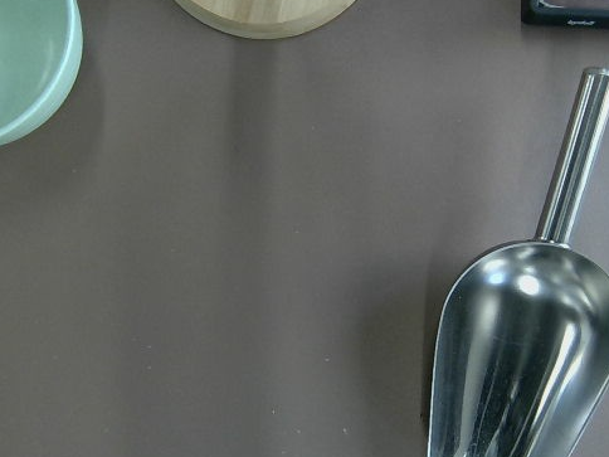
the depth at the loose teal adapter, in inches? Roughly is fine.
Loose teal adapter not found.
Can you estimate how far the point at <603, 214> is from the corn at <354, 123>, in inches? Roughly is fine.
Corn not visible.
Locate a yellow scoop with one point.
Not visible.
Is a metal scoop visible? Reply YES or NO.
YES.
